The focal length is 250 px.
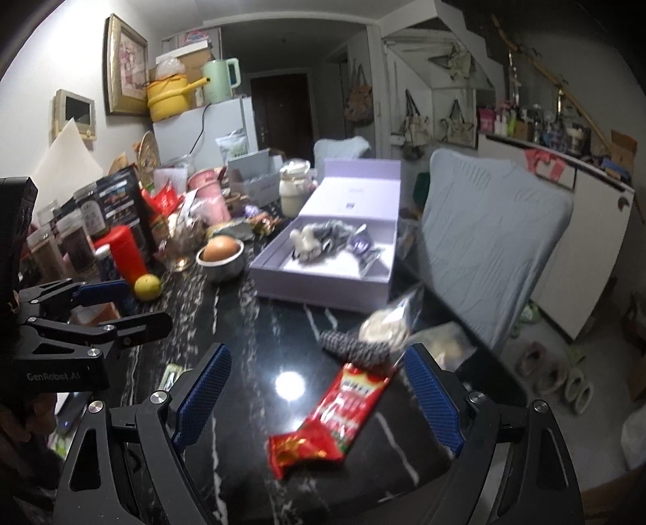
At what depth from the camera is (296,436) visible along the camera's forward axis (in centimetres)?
18.8

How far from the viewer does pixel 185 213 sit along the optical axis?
57.5cm

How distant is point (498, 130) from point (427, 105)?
918 mm

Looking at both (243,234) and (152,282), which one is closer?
(152,282)

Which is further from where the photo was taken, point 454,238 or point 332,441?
point 454,238

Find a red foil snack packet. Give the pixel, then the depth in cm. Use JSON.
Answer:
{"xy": [327, 420], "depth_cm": 22.3}

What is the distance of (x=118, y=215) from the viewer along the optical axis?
429mm

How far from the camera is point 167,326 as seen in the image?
0.140 meters

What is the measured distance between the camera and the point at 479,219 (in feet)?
1.692

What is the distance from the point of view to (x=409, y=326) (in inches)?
11.87

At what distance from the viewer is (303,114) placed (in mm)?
3398

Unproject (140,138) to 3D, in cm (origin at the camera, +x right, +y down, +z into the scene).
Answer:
(-86.8, -66.8, 84.2)

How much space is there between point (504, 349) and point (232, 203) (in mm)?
1448

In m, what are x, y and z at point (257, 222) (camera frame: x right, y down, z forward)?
(-0.156, -0.137, 0.619)

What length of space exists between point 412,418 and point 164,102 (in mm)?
1378

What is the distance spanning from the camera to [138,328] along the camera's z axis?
11.6 centimetres

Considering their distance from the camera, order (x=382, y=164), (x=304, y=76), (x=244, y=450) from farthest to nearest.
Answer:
(x=304, y=76)
(x=382, y=164)
(x=244, y=450)

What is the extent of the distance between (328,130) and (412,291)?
368.7 centimetres
